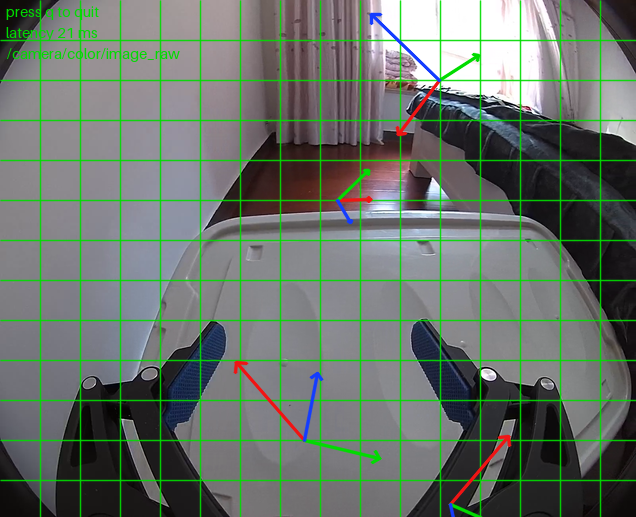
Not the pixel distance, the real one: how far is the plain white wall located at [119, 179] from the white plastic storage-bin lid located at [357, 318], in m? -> approx 0.545 m
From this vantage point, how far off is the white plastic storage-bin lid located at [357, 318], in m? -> I'd estimate 0.235 m.
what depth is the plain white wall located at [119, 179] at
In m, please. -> The camera is 0.375 m from the plain white wall located at [119, 179].
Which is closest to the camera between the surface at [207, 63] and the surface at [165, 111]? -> The surface at [165, 111] is in front.
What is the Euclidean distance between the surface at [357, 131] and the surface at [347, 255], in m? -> That's roughly 1.661 m.
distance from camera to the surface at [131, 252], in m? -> It's roughly 0.440 m from the lens.
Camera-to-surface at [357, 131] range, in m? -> I'd say 1.643 m.
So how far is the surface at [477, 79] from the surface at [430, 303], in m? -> Around 2.593 m.
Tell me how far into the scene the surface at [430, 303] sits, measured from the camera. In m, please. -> Approximately 0.243 m.
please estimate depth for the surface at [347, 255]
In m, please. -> Approximately 0.300 m.
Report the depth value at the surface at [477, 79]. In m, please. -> The camera is 1.513 m from the surface at [477, 79].
